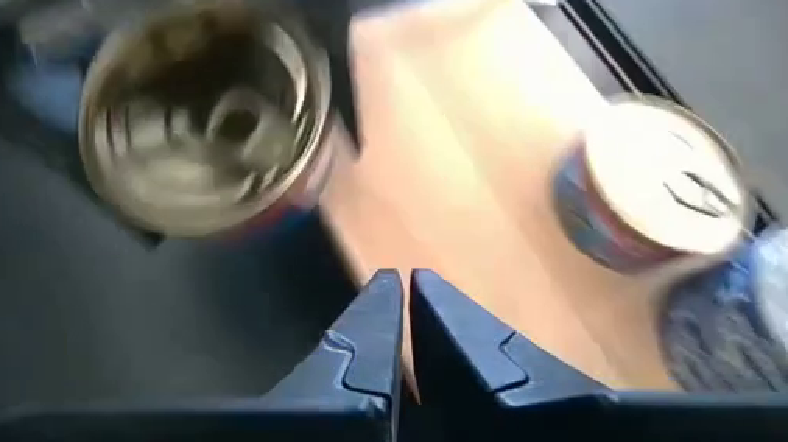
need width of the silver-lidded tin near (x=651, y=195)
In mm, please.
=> 94
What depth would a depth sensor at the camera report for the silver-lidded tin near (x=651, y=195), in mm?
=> 247
